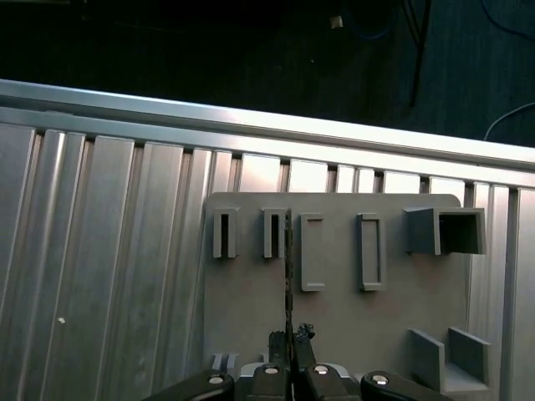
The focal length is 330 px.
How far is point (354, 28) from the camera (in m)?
1.144
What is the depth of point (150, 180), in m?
0.263
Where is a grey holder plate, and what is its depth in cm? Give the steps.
Location: (363, 290)
Opposite edges: (204, 282), (464, 286)
Apparent size = √((464 - 204)² + (286 - 282)²) = 260 px
Real size ≈ 20.7 cm
Depth = focal length · real size / apparent size = 330 · 20.7 / 260 = 26.3 cm
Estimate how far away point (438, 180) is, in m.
0.277
